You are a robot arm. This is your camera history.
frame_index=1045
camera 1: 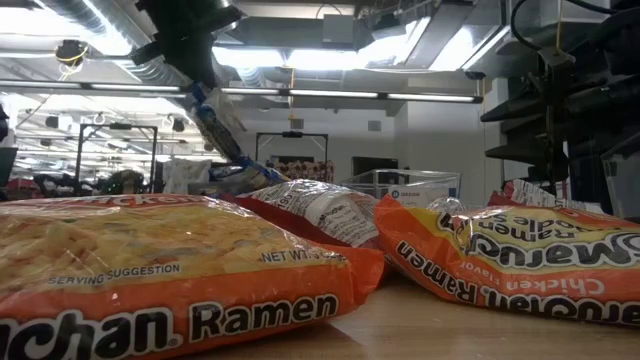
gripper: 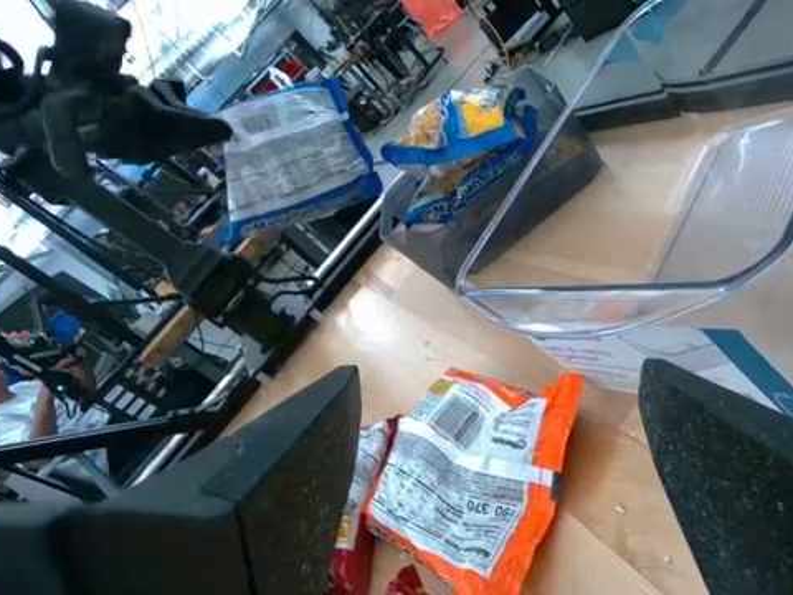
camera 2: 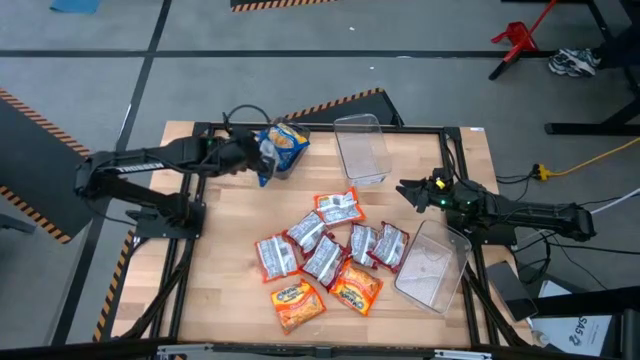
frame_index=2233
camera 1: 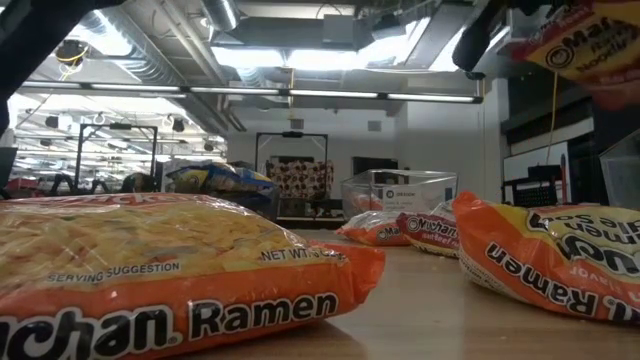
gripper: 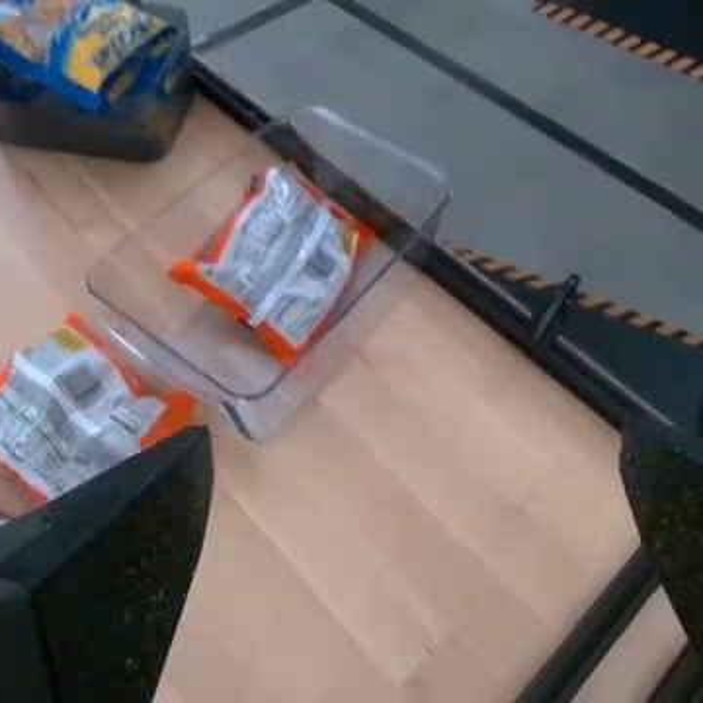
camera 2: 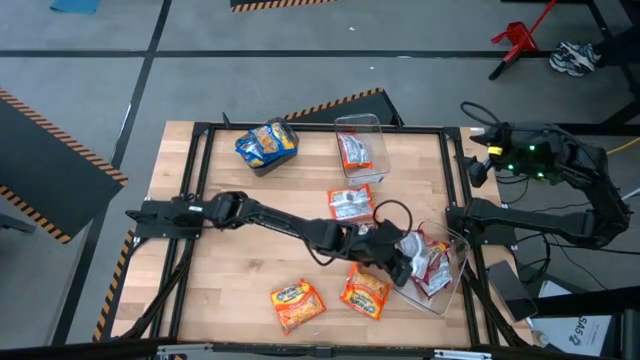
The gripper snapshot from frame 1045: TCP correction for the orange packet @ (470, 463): 0.0 inches left, 5.2 inches down.
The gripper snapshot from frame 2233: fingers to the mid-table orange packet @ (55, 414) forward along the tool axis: 11.6 inches.
